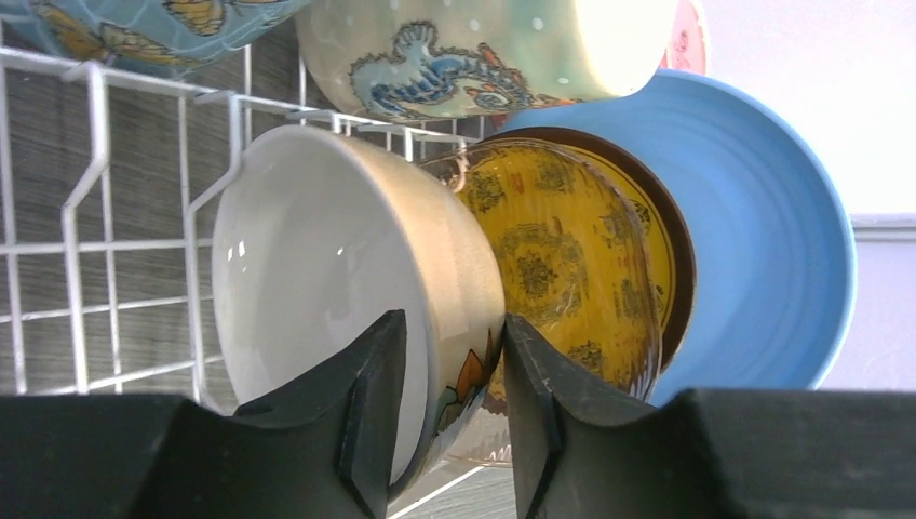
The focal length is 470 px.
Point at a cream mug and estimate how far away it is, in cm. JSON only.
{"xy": [412, 60], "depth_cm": 17.5}
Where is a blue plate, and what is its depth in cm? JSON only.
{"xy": [736, 167], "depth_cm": 21.3}
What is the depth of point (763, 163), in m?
0.202
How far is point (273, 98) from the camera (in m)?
0.212
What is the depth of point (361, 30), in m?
0.180
